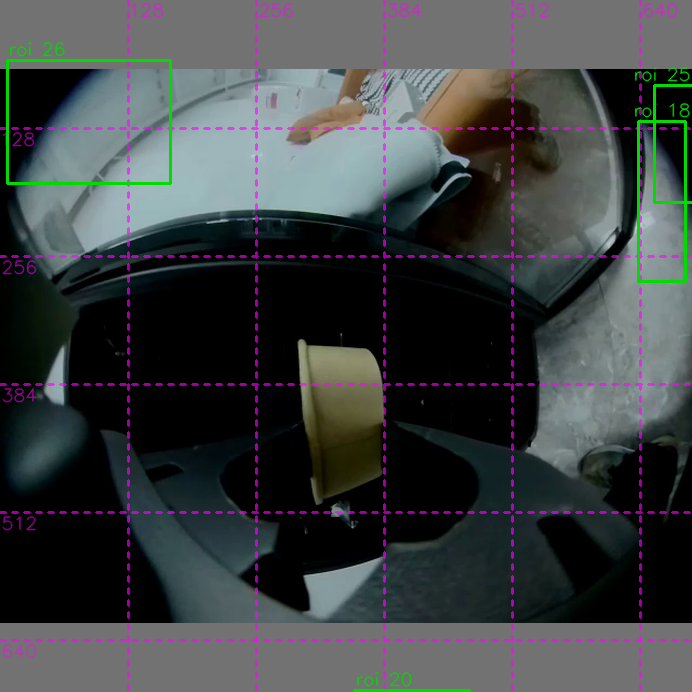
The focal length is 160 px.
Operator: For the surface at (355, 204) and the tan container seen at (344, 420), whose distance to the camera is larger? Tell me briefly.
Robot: My answer is the surface at (355, 204).
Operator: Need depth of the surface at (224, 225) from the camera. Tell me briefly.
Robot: It's about 0.079 m away.
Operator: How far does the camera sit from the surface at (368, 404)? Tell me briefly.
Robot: Its depth is about 0.092 m.
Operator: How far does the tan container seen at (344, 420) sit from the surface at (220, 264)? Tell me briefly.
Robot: 0.124 m or so.
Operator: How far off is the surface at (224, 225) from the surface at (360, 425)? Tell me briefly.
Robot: Close to 0.154 m.
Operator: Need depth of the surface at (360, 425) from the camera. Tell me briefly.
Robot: 0.087 m from the camera.
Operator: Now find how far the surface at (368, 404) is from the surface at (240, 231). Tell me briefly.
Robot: 0.137 m or so.
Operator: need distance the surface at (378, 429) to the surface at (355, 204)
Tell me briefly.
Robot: Approximately 0.187 m.
